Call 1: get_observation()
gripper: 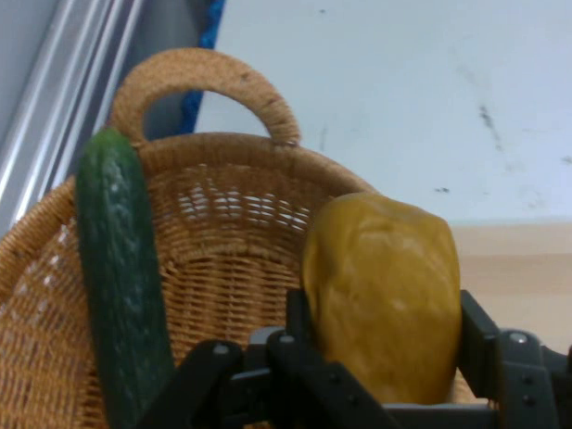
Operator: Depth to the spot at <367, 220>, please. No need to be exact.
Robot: roughly 0.16 meters
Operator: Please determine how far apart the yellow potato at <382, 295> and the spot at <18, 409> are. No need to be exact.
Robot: roughly 0.26 meters
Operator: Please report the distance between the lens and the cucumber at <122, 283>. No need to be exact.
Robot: roughly 0.27 meters
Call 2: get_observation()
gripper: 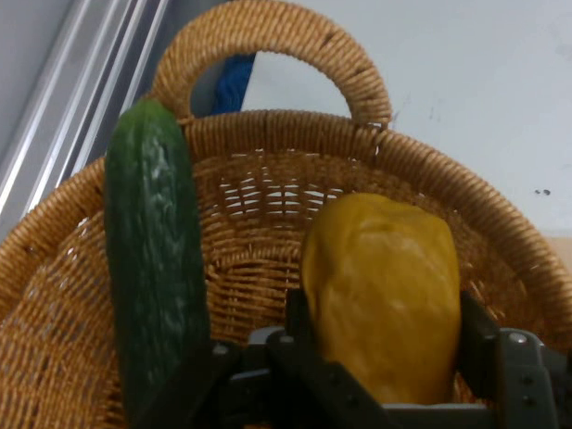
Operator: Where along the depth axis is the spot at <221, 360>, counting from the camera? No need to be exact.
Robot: roughly 0.13 meters
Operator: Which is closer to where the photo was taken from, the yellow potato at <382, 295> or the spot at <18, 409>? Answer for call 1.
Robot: the yellow potato at <382, 295>
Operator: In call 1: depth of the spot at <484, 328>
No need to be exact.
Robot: roughly 0.15 meters
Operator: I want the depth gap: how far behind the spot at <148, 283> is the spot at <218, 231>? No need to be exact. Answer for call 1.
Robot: roughly 0.08 meters
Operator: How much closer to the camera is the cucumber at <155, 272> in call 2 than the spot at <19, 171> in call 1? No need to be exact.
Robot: 0.21 meters
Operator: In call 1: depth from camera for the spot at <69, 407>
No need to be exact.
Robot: roughly 0.34 meters
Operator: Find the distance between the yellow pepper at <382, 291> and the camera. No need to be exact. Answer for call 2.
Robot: roughly 0.15 meters
